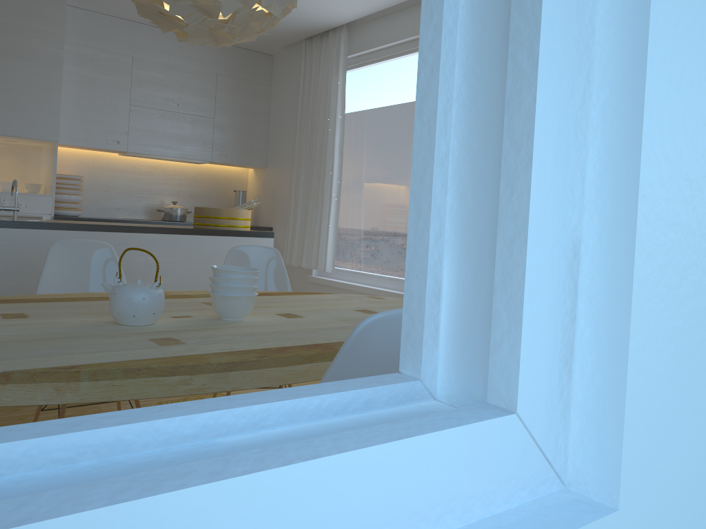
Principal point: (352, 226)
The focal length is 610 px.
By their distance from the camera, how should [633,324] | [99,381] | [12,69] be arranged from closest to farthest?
[633,324]
[99,381]
[12,69]

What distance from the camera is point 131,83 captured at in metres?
5.40

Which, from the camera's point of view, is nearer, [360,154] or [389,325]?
[389,325]

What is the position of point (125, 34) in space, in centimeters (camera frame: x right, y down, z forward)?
(-199, -168, 535)

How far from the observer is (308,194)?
540 centimetres

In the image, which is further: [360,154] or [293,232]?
[293,232]

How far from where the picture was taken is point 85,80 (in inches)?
203

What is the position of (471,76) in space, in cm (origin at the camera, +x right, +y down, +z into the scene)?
(4, -5, 21)

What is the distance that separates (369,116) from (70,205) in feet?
8.74

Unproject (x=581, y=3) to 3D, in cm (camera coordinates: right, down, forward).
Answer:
(7, -7, 19)

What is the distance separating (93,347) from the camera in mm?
1385

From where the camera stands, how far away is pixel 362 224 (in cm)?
510

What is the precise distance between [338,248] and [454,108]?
16.9 feet

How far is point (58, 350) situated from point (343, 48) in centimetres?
429

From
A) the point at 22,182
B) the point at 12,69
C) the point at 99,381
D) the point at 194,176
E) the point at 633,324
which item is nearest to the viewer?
the point at 633,324

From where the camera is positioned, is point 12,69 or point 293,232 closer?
point 12,69

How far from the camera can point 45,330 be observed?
154 centimetres

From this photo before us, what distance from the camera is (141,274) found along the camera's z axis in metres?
3.52

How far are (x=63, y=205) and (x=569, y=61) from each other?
18.4ft

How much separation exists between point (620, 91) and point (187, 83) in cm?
590

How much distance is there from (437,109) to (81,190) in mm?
5665

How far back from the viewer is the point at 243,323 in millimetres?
1812

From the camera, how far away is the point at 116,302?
165 centimetres
